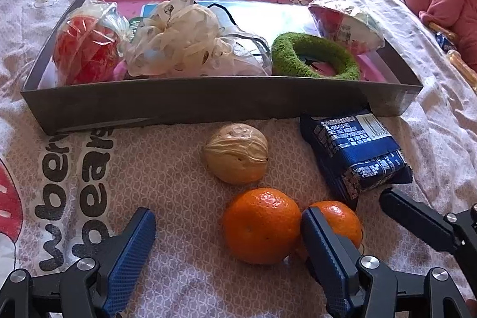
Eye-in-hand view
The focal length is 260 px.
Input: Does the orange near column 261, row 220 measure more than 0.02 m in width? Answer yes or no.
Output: yes
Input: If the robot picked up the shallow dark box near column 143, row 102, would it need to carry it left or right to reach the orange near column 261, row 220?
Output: right
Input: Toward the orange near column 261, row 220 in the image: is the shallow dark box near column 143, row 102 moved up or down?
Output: down
